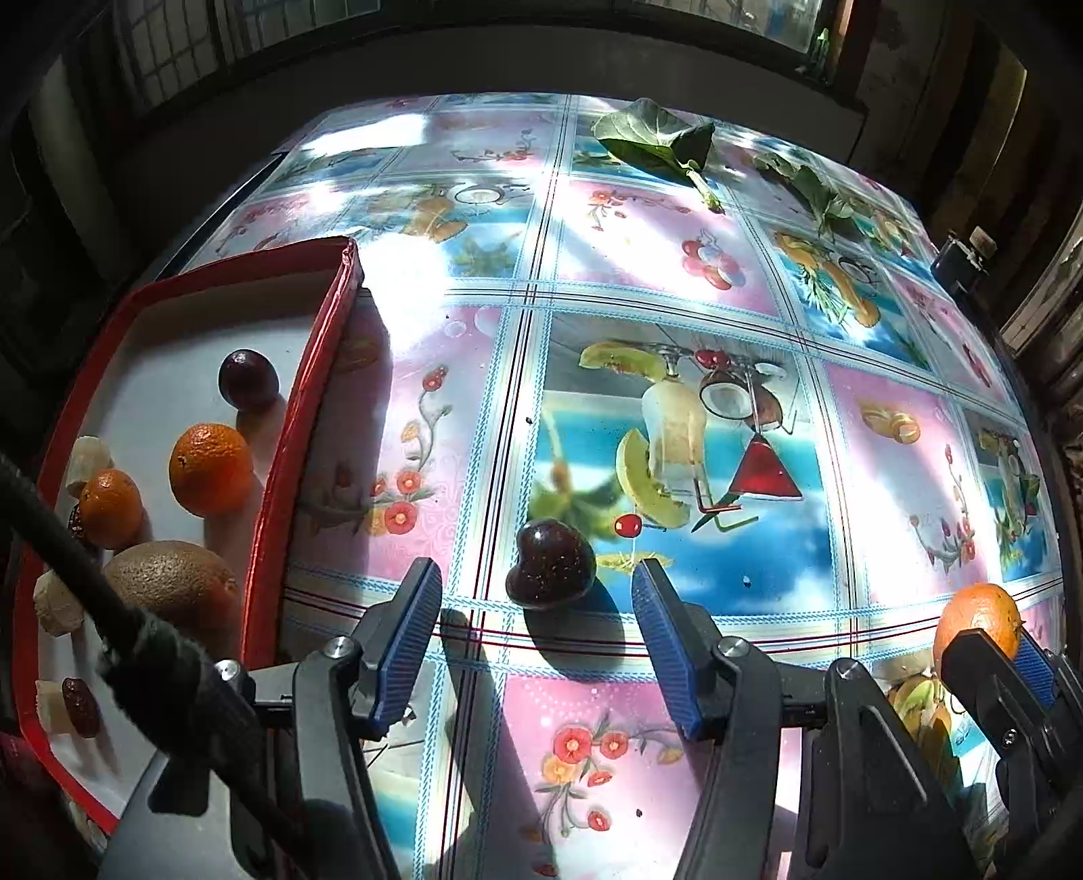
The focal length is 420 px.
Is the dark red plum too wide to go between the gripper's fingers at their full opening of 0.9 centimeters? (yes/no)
yes
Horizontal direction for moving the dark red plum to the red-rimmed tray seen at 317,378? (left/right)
left
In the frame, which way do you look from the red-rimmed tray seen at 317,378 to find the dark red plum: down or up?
down
